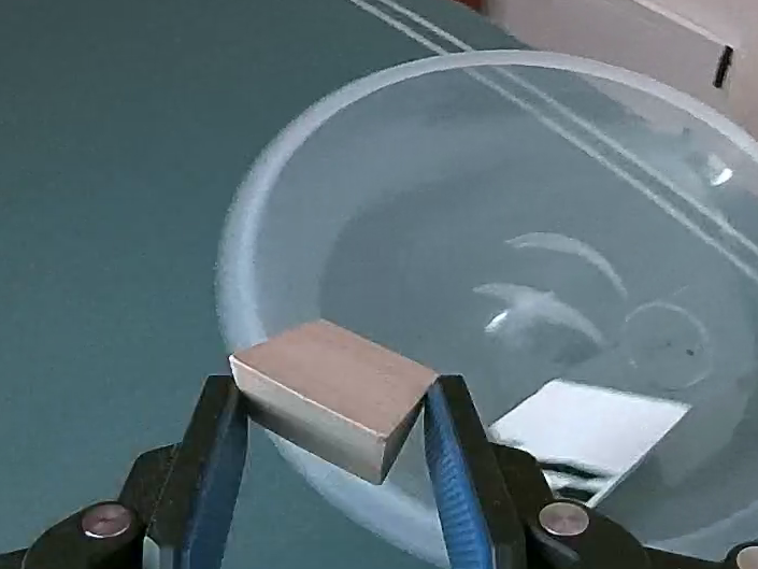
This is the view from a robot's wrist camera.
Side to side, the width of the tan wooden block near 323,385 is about 2.2 cm.
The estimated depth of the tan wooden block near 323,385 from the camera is 10.8 cm.
